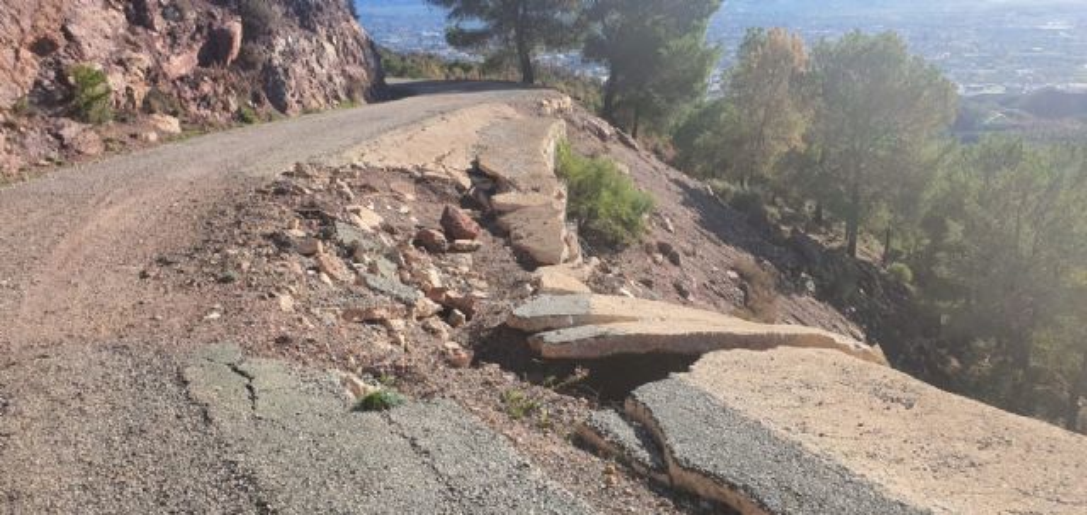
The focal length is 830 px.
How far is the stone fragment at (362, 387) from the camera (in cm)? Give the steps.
Endpoints: (341, 373), (376, 391)
Actual size: about 28.8 cm
Size in the image = sqrt((376 - 341)^2 + (391 - 373)^2) = 39 px
Depth = focal length * actual size / size in the image = 830 * 28.8 / 39 = 612.9 cm
